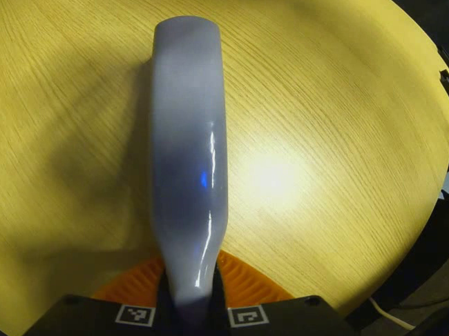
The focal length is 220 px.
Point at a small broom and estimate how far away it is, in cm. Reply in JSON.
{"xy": [188, 161], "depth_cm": 9.6}
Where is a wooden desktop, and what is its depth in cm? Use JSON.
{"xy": [28, 106], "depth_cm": 14.6}
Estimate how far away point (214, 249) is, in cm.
9.7
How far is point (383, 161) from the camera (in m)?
0.165
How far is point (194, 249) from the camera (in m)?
0.094
